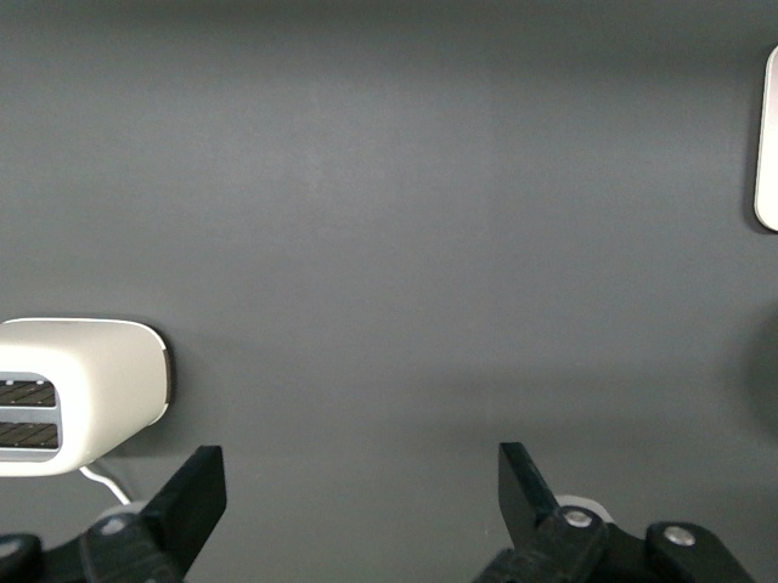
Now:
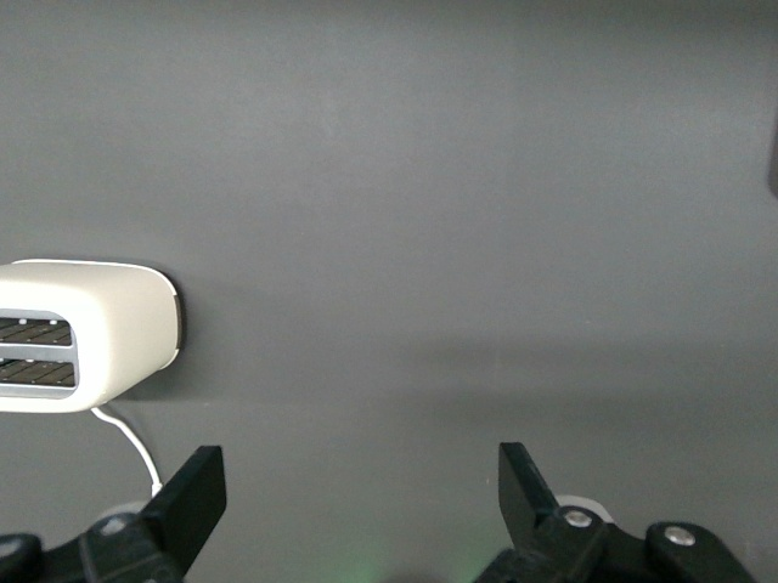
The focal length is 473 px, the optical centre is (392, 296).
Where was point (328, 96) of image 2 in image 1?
[312, 151]
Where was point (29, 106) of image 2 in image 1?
[25, 171]
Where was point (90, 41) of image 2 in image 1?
[84, 109]
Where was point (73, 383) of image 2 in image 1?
[56, 444]
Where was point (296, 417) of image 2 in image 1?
[287, 470]
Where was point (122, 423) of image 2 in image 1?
[111, 481]
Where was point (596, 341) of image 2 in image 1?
[589, 383]
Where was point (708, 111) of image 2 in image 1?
[682, 152]
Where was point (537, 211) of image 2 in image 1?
[522, 255]
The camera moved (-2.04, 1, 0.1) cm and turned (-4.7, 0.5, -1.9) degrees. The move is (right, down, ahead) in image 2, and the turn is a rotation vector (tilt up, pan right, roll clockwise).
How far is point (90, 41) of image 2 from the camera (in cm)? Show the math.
In image 1: (84, 109)
Lens distortion: small
Without the rotation = (84, 109) rotated by (4.7, -0.5, 1.9) degrees = (73, 50)
Disparity in x = 73 - 90 = -17 px
Pixels from centre = 73 - 392 = -319 px
Depth = (focal length * move right - pixels from centre * move ahead) / disparity = (473 * (-2.04) - (-319) * 0.1) / (-17) = (-964.92 - (-31.9)) / (-17) = -933.02 / (-17) = 54.9 cm
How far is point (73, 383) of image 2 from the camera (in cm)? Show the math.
In image 1: (56, 444)
Lens distortion: small
Without the rotation = (56, 444) rotated by (4.7, -0.5, 1.9) degrees = (53, 392)
Disparity in x = 53 - 73 = -20 px
Pixels from centre = 53 - 392 = -339 px
Depth = (focal length * move right - pixels from centre * move ahead) / disparity = (473 * (-2.04) - (-339) * 0.1) / (-20) = (-964.92 - (-33.9)) / (-20) = -931.02 / (-20) = 46.6 cm
